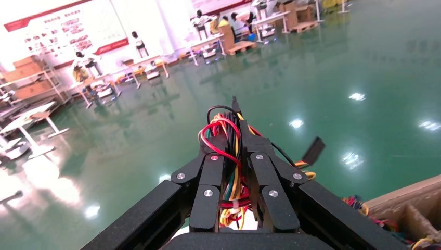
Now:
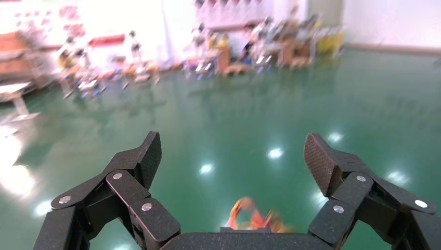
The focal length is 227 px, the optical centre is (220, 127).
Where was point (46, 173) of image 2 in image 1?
[88, 179]
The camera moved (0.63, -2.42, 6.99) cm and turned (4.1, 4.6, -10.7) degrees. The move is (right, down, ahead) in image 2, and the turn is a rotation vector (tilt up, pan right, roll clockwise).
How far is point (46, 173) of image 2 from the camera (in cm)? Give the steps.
Same point in image 1: (88, 179)
Lens distortion: small
With the camera's turn undone = (88, 179) rotated by (-4.1, -4.6, 10.7) degrees = (50, 170)
Parallax in x = 50 - 46 = 4 px, too small to triangulate
Depth: about 244.6 cm
